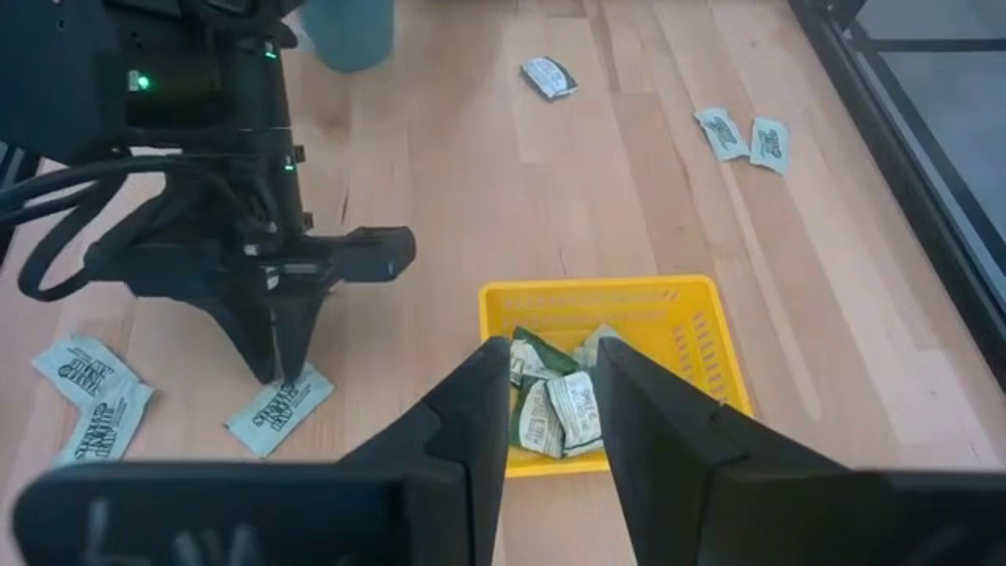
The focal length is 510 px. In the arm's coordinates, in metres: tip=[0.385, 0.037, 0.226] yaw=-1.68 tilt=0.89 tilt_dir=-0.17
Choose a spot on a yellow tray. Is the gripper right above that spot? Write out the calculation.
Yellow tray: at (690, 321)
Going straight down, the gripper lands at: (490, 501)
Gap right in the picture ≈ 0.132 m
Gap up in the picture ≈ 0.110 m
Picture right, in the arm's axes = (cos(yaw), sin(yaw)) = (cos(-1.68), sin(-1.68)) = (-0.109, -0.994)
Picture up, in the arm's axes = (-sin(yaw), cos(yaw)) = (0.994, -0.109)
Move = gap right · picture right + gap up · picture up = 0.132 · (-0.109, -0.994) + 0.110 · (0.994, -0.109) = (0.095, -0.143) m
New position = tip + move = (0.385, 0.037) + (0.095, -0.143) = (0.480, -0.106) m
Length of the move = √(0.095² + (-0.143)²) = 0.172 m
Lined up (within 0.02 m)? 0.172 ≥ 0.02, so no
